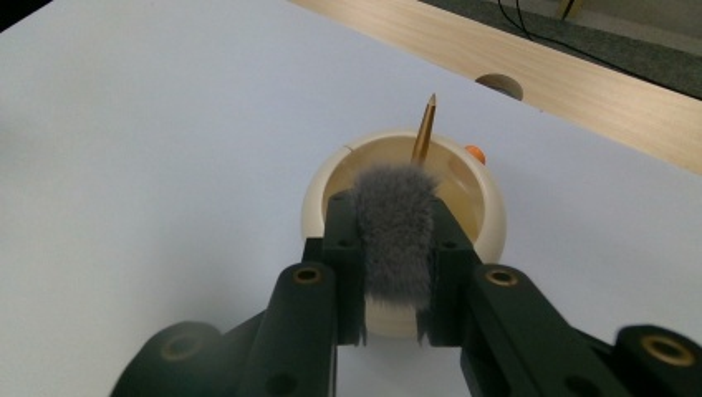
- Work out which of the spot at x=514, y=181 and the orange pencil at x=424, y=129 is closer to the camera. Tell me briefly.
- Closer: the orange pencil at x=424, y=129
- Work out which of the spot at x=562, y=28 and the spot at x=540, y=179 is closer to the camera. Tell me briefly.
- Closer: the spot at x=540, y=179
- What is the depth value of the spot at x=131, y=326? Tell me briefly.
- Maybe 25.7 cm.
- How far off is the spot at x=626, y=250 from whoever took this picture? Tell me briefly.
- Roughly 25.2 cm from the viewpoint.
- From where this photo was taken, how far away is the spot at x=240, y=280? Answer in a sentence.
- Its depth is about 26.6 cm.
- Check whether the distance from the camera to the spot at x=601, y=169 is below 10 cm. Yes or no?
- No
